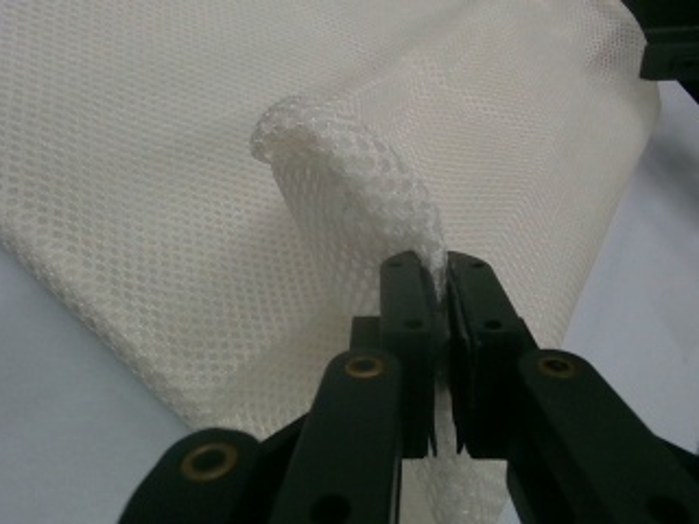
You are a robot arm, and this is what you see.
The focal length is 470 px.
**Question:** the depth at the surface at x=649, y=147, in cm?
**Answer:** Around 39.1cm.

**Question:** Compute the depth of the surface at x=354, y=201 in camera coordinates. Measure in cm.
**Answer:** That's 12.4cm.

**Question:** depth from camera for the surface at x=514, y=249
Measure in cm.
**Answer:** That's 25.0cm.

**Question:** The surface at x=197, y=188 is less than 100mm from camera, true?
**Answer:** No

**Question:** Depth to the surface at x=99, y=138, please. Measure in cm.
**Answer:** It's about 18.7cm away.

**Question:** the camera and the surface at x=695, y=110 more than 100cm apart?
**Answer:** No

